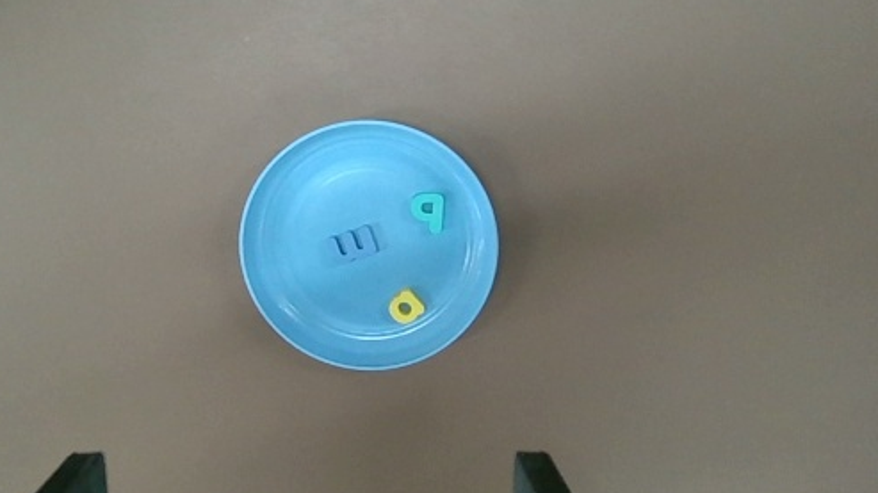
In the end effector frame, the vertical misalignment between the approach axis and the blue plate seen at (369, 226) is 0.014 metres up.
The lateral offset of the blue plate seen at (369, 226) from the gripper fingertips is 0.020 metres right.
